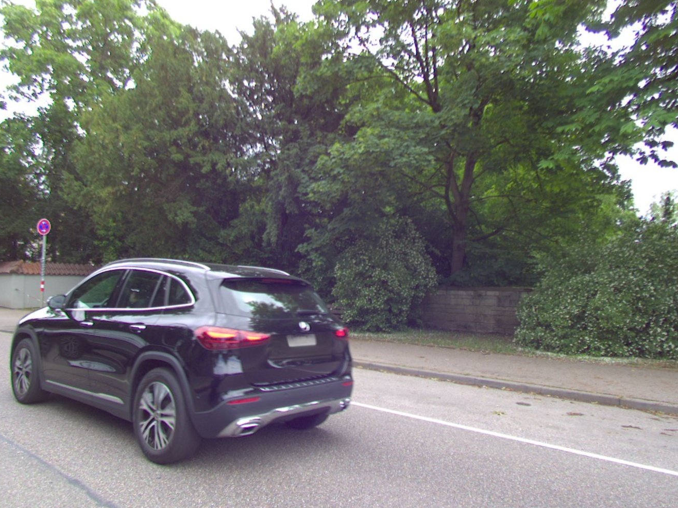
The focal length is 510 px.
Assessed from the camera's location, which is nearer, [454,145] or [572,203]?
[454,145]

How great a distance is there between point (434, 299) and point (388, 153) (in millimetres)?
6608

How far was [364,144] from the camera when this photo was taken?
998 cm

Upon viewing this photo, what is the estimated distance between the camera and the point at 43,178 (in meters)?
25.7

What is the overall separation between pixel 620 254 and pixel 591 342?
1797mm

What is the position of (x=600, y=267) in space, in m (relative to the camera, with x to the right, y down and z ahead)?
(5.55, 0.29, 11.17)

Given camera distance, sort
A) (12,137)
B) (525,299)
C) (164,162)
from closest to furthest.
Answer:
(525,299), (164,162), (12,137)

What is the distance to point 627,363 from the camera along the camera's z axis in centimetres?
978

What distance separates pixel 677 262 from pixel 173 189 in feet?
45.4

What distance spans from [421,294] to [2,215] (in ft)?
62.1

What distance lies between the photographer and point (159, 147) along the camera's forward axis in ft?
55.7

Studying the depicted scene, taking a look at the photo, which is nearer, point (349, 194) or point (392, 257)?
point (349, 194)

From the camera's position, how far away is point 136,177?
53.9 ft

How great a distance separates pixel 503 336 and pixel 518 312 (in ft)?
3.19

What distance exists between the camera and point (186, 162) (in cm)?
1753

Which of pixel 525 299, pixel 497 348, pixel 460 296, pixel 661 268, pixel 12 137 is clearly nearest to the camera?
pixel 661 268

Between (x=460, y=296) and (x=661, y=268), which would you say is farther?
(x=460, y=296)

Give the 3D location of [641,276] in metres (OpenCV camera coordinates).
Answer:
(5.78, 0.43, 10.10)

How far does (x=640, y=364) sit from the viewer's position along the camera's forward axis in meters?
9.56

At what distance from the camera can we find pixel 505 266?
14853 mm

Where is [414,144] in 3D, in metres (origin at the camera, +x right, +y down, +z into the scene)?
(1.53, -2.17, 10.53)

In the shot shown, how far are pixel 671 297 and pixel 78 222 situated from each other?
24958mm

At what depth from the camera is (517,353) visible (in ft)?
35.4
